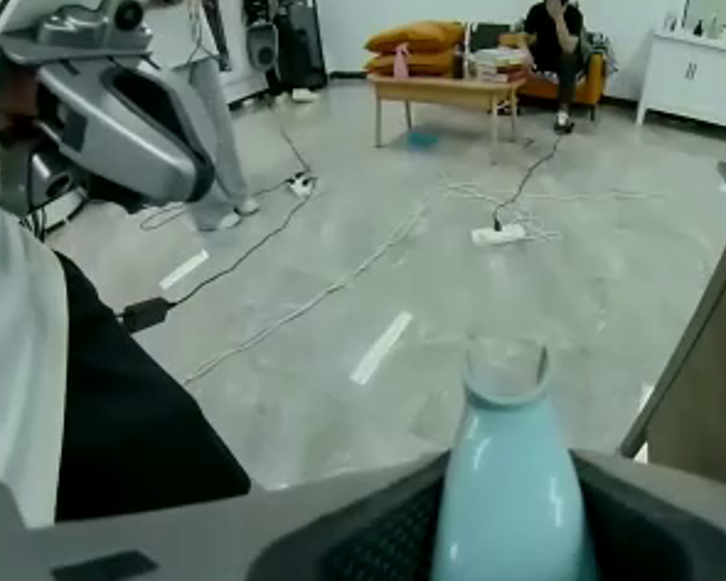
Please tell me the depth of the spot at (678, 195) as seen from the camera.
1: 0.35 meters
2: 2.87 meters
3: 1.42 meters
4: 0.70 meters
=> 3
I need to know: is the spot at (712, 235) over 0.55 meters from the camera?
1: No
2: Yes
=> 2
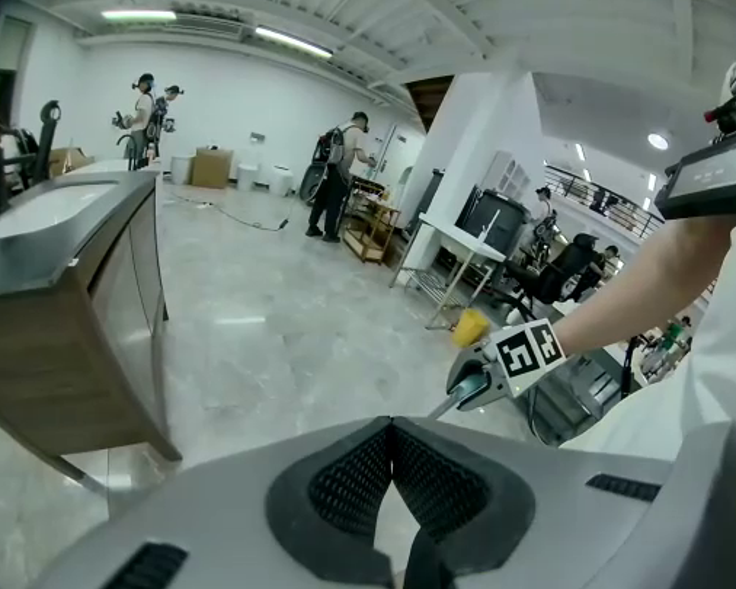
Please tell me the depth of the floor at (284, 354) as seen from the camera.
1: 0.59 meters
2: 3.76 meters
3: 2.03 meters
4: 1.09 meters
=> 4
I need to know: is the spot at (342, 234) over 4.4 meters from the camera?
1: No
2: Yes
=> 1
